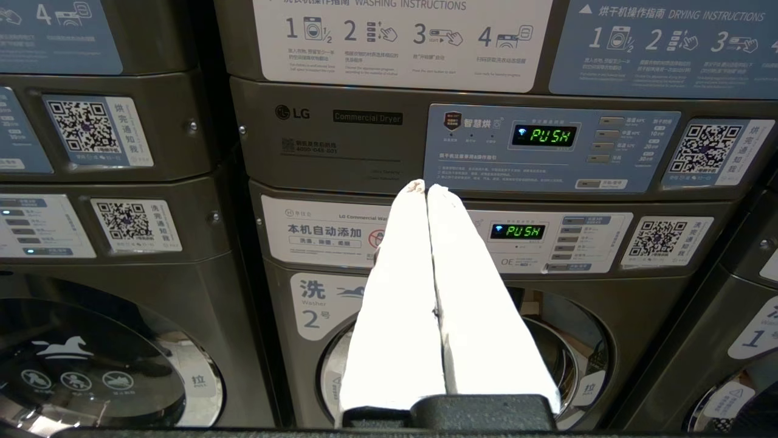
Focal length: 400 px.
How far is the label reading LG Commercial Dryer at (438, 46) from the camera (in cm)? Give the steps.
Physical size ≈ 28.5 cm
Edge pixels: (259, 46), (541, 46)
Size in pixels = 541 - 259 = 282 px
Depth = focal length · physical size / size in pixels = 400 · 28.5 / 282 = 40.4 cm
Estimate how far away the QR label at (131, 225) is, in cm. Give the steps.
Physical size ≈ 9.8 cm
Edge pixels: (101, 225), (174, 225)
Size in pixels = 174 - 101 = 73 px
Depth = focal length · physical size / size in pixels = 400 · 9.8 / 73 = 53.7 cm
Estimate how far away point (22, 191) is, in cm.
49.9
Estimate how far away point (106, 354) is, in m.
0.708
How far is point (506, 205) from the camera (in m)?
0.505
